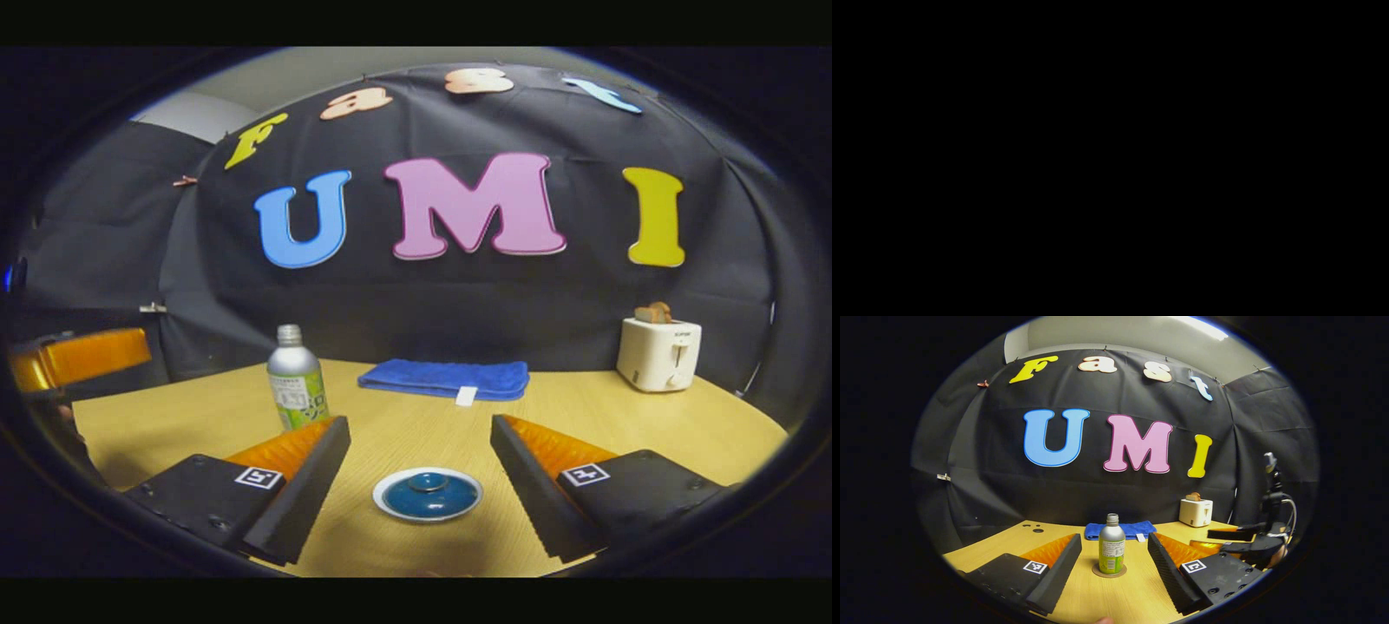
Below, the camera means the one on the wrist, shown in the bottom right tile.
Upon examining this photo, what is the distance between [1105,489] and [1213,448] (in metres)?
0.792

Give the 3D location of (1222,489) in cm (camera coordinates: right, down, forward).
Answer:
(80.1, 14.4, 77.0)

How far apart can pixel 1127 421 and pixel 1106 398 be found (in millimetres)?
178

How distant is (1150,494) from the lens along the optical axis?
0.702 m

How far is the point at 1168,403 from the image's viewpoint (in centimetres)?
65.9

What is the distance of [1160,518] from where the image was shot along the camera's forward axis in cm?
73.9

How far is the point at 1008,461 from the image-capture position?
0.519 metres

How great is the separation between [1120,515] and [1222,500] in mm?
789

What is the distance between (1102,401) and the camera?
0.599m

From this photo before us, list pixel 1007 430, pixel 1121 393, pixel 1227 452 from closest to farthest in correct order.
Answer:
pixel 1007 430, pixel 1121 393, pixel 1227 452

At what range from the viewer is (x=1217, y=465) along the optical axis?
77.1 centimetres

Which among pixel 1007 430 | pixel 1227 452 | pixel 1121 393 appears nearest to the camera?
pixel 1007 430

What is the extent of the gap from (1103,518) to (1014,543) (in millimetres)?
457

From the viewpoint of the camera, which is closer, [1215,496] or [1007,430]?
[1007,430]

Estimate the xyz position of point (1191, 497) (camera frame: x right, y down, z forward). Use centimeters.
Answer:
(47.7, 17.3, 73.1)

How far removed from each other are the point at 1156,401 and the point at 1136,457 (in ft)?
1.307

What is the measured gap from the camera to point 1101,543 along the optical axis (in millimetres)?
275

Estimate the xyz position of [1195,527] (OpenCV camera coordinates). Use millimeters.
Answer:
(464, 356, 618)

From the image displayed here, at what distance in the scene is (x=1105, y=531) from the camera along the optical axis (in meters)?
0.279

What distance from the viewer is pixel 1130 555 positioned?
0.379 m

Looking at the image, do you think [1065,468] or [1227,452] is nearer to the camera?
[1065,468]

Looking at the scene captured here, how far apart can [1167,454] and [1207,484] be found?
1.334 feet

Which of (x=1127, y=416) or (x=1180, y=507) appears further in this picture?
(x=1180, y=507)
